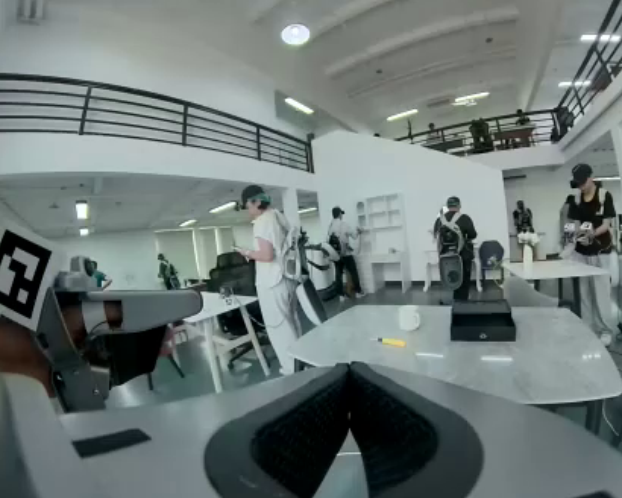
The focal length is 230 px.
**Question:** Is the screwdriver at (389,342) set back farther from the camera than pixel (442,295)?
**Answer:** No

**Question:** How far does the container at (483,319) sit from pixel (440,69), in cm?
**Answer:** Approximately 742.0 cm

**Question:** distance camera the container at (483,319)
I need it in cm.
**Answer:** Approximately 73.2 cm

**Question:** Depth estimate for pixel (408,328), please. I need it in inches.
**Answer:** Approximately 34.3 in

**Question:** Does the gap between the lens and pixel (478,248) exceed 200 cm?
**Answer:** Yes

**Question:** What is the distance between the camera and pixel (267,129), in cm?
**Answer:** Approximately 458.6 cm

